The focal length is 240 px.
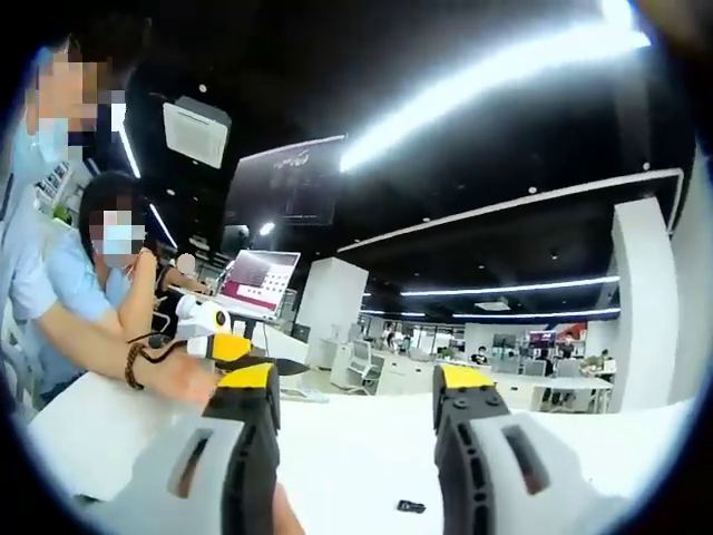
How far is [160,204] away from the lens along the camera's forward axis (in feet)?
13.799

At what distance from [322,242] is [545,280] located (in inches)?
190.96

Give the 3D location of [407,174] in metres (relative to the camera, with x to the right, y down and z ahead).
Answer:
(0.607, -1.076, 2.565)

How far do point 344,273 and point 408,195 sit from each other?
2744 millimetres

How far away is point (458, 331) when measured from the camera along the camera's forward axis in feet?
16.174

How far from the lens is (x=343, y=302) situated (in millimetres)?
5026

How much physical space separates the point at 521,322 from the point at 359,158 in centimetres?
548.8

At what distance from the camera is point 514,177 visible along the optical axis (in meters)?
2.010

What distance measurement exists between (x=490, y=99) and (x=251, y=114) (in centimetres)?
237.5

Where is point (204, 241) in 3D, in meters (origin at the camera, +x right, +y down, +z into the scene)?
(-3.785, -0.620, 4.991)

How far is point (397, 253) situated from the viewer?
451.6 centimetres

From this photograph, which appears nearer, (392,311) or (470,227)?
(470,227)

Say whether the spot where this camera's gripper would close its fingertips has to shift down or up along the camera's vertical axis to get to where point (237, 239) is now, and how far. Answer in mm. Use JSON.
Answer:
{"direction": "up", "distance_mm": 245}

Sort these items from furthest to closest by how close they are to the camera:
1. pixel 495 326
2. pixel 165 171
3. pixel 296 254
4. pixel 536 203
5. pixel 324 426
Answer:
pixel 495 326
pixel 165 171
pixel 536 203
pixel 296 254
pixel 324 426

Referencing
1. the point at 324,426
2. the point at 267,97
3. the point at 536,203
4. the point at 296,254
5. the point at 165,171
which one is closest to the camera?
the point at 324,426

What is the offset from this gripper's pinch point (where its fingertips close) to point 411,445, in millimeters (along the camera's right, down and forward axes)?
(97, 291, 218)

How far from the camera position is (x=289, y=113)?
6.431 feet

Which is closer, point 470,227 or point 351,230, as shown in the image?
point 470,227

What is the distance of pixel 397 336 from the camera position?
16.956 feet

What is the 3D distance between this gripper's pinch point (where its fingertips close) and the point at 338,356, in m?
3.962

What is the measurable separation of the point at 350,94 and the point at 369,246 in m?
3.122

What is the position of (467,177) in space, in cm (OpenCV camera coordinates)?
(126.3, -99.7, 230.3)

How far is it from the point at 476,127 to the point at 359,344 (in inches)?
129.43

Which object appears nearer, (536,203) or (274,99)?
(274,99)

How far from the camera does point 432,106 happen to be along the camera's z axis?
5.075 feet

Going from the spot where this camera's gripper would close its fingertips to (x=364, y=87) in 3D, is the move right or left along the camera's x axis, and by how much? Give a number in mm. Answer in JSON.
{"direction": "right", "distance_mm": 69}

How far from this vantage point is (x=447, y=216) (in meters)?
3.041
